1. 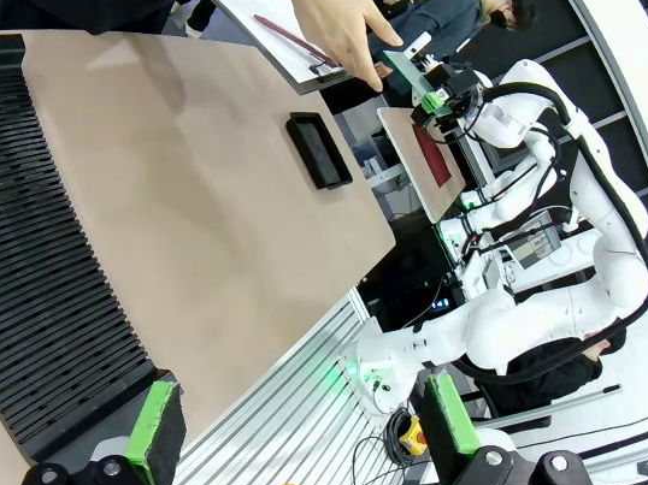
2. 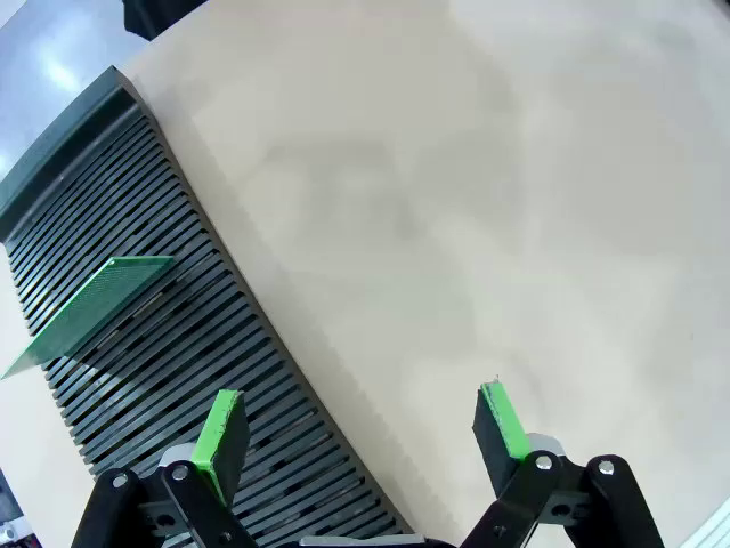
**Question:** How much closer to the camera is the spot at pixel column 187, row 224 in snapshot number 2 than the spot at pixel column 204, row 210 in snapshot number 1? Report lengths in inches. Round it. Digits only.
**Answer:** 15

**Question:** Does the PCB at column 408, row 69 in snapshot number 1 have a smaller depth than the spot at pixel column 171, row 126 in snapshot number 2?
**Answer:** no

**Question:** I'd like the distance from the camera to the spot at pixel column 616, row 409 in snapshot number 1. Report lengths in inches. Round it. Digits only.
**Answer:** 111

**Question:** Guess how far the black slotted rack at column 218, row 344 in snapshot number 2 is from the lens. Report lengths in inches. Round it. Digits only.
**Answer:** 9

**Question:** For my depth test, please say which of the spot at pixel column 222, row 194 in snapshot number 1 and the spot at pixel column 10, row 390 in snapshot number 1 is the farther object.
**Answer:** spot at pixel column 222, row 194 in snapshot number 1

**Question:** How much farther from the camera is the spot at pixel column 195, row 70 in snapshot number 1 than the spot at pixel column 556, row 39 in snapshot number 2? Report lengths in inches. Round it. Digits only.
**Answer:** 19

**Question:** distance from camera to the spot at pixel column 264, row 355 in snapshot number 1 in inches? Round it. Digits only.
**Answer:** 24

